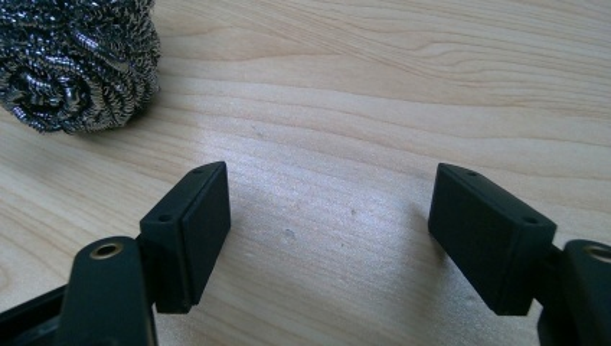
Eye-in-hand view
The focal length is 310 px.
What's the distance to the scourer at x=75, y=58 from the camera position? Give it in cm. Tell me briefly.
The scourer at x=75, y=58 has a depth from the camera of 9.2 cm.

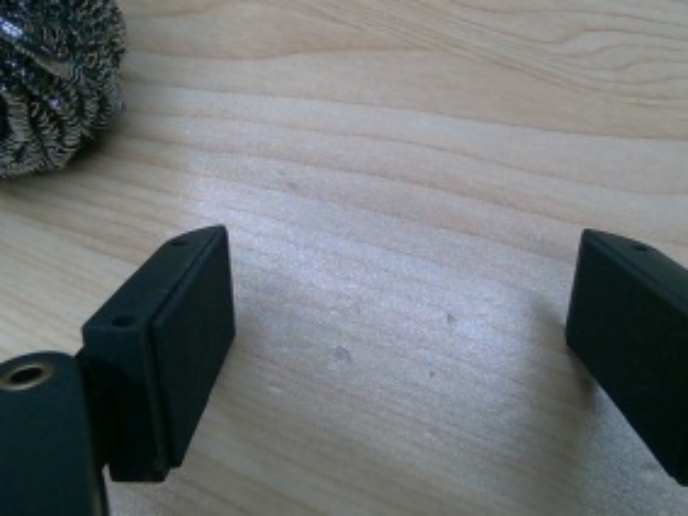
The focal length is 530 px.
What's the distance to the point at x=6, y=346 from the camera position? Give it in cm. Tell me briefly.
The point at x=6, y=346 has a depth from the camera of 10.6 cm.

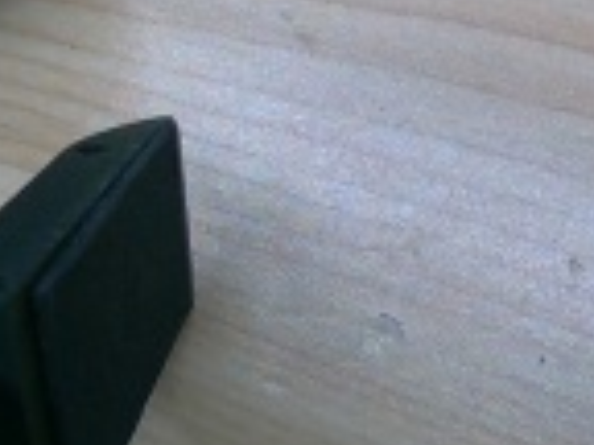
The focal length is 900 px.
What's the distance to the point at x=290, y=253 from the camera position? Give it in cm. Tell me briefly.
The point at x=290, y=253 has a depth from the camera of 10.9 cm.

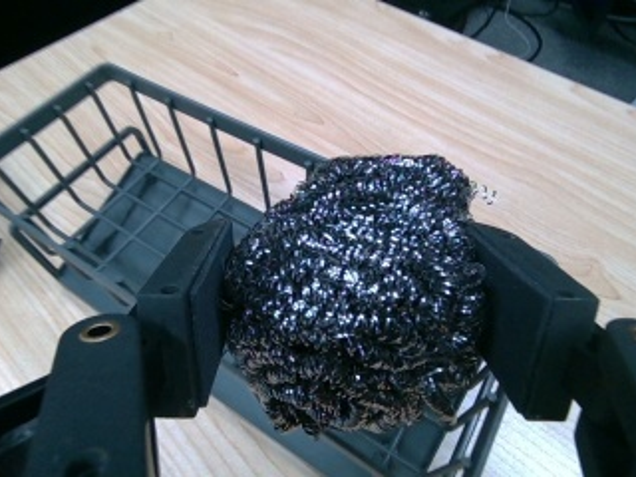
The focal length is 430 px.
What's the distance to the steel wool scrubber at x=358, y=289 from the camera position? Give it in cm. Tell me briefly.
The steel wool scrubber at x=358, y=289 has a depth from the camera of 7.5 cm.

